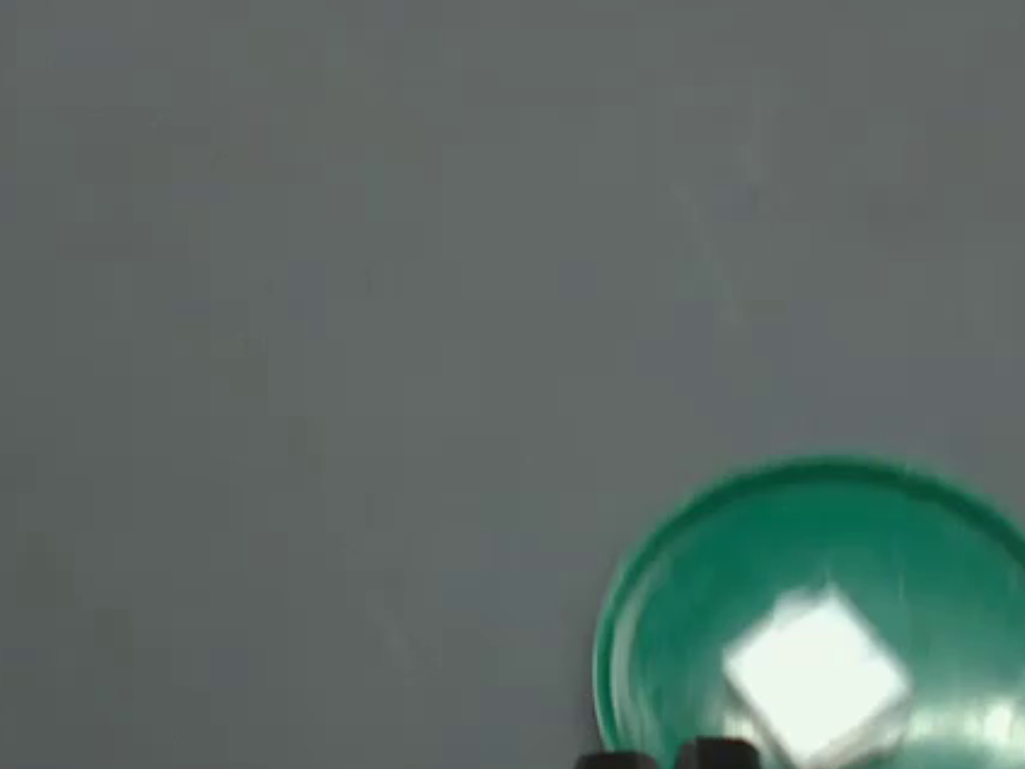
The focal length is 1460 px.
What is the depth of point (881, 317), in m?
0.300
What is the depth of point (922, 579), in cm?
26.6
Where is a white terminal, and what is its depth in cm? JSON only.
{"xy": [815, 673], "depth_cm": 25.7}
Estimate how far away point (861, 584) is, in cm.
26.7
